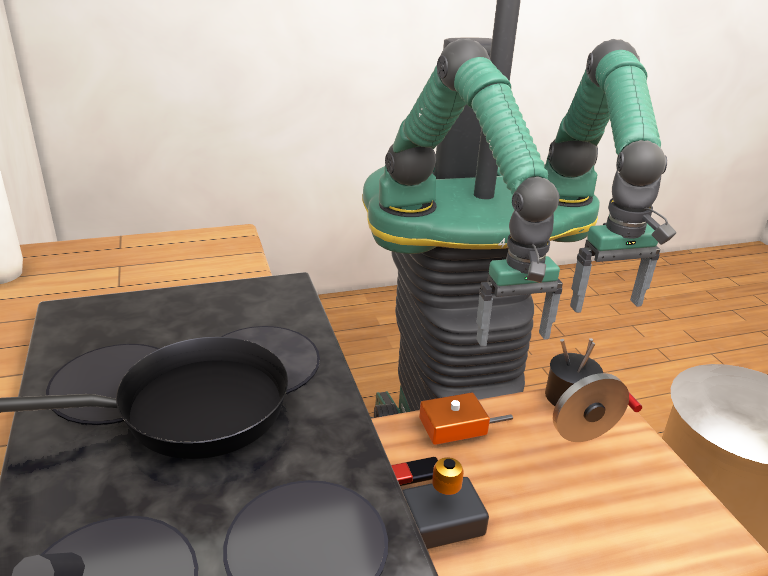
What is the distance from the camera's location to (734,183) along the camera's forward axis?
3.60m

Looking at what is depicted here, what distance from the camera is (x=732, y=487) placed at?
1794mm

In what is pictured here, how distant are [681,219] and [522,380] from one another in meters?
2.27

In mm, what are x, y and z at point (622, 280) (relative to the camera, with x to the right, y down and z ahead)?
(1191, -37, 3418)

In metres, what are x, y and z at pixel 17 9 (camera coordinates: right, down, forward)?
(-1.212, -0.921, 2.262)

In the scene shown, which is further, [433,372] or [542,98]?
[542,98]

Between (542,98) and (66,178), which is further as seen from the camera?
(542,98)

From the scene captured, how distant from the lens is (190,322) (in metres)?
1.30

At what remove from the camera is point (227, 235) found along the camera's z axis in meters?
1.68

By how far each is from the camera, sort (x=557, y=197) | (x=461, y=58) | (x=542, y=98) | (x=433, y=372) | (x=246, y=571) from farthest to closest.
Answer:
1. (x=542, y=98)
2. (x=433, y=372)
3. (x=461, y=58)
4. (x=557, y=197)
5. (x=246, y=571)

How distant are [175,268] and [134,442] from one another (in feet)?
1.92

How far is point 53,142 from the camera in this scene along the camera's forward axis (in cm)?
250.2

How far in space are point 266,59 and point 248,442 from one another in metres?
1.92

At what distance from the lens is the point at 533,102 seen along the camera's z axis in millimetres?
3008

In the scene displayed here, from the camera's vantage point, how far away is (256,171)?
2.79 meters

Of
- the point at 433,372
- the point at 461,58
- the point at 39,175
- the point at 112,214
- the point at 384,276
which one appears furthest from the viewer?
the point at 384,276

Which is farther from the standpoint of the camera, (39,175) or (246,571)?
(39,175)

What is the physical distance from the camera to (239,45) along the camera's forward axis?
2.52 meters

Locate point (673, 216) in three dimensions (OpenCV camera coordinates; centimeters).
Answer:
(152.1, -37.6, 359.4)

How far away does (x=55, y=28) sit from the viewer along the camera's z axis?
232.2 cm

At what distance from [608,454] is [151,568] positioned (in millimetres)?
813

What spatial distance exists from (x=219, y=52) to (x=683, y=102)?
2154 mm

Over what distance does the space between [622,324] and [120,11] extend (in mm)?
2380
